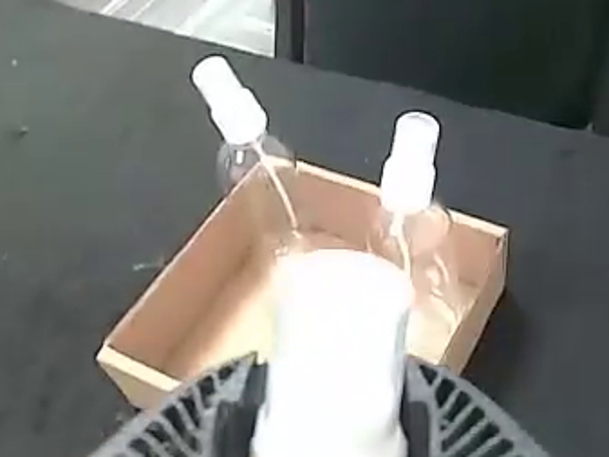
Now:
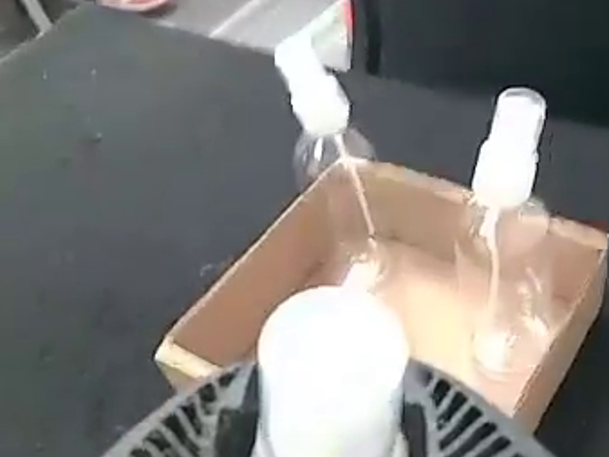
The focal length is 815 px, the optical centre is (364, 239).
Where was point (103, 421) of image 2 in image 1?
[49, 421]
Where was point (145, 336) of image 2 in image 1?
[84, 334]
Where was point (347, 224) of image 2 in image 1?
[271, 221]
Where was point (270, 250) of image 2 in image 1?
[198, 250]
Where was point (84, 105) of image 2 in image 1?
[6, 99]
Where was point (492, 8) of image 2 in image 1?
out of view
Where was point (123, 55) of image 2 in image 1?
[42, 45]
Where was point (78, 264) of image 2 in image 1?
[14, 264]
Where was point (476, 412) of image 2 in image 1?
on the gripper
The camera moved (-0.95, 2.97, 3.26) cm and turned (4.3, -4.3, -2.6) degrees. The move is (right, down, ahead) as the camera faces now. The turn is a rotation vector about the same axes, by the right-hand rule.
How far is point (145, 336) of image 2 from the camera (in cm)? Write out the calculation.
Same point in image 1: (84, 334)
Lens distortion: small
With the camera's turn undone = (84, 334) rotated by (-4.3, 4.3, 2.6) degrees = (143, 382)
Parallax in y = 382 - 336 = 46 px
Pixels from centre = 382 - 239 = 143 px
Depth = (focal length · move down - pixels from centre · move ahead) / parallax = (815 · 2.97 - 143 · 3.26) / 46 = (2420.55 - 466.18) / 46 = 1954.37 / 46 = 42.5 cm
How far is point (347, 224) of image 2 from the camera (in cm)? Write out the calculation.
Same point in image 1: (271, 221)
Lens distortion: small
With the camera's turn undone = (271, 221) rotated by (-4.3, 4.3, 2.6) degrees = (332, 279)
Parallax in y = 279 - 224 = 55 px
Pixels from centre = 279 - 239 = 40 px
Depth = (focal length · move down - pixels from centre · move ahead) / parallax = (815 · 2.97 - 40 · 3.26) / 55 = (2420.55 - 130.4) / 55 = 2290.15 / 55 = 41.6 cm
